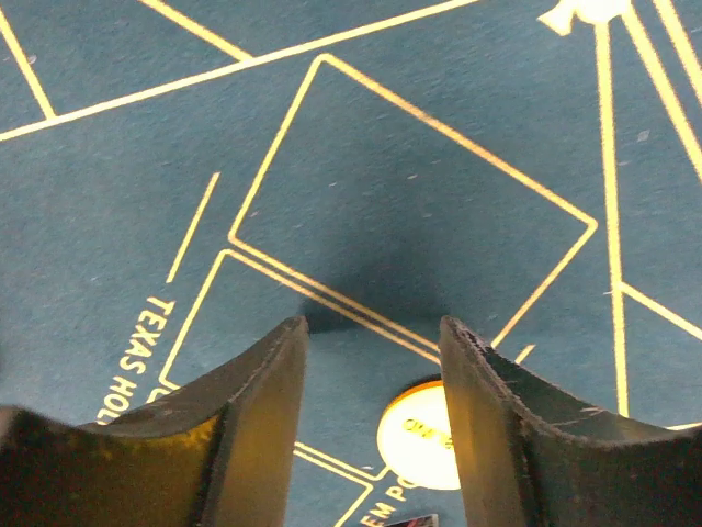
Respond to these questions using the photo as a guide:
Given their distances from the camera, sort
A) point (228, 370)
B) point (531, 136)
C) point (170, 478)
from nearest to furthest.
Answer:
1. point (170, 478)
2. point (228, 370)
3. point (531, 136)

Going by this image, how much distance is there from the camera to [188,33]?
12.2 cm

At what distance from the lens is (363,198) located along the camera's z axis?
0.135 meters

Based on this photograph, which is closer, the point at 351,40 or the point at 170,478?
the point at 170,478

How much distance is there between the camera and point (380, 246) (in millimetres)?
140

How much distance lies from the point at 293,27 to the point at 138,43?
4.0 centimetres

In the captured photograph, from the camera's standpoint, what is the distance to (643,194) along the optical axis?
12.6 centimetres

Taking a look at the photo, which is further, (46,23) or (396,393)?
(396,393)

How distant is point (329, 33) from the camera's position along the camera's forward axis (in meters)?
0.118

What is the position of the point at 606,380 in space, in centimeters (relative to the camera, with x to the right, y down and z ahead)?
(8.4, 3.8, 15.1)

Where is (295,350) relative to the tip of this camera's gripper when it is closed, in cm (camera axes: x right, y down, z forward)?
(-2.1, -0.5, -1.8)

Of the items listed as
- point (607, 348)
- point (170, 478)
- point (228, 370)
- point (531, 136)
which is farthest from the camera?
point (607, 348)

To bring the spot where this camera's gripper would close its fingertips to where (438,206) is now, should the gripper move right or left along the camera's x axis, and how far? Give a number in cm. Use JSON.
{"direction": "right", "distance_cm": 1.9}

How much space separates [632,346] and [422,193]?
0.084 metres

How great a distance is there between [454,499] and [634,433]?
13.7cm

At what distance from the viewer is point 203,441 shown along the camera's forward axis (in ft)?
0.202

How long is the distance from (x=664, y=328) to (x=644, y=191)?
0.152ft

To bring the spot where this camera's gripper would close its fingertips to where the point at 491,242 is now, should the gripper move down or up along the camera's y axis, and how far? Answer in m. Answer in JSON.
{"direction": "up", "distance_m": 0.034}

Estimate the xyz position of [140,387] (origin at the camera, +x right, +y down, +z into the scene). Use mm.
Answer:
(-74, 44, 171)

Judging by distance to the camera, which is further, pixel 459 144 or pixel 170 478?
pixel 459 144

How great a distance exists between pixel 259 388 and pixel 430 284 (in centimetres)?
6.9

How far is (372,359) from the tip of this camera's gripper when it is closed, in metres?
0.010

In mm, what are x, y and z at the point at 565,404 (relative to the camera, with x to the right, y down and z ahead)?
(37, 25, 81)

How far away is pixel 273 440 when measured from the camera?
10.2 centimetres

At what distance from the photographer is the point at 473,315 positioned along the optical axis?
0.481 ft

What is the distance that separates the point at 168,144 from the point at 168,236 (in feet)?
0.091

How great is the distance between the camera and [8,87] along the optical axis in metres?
0.132
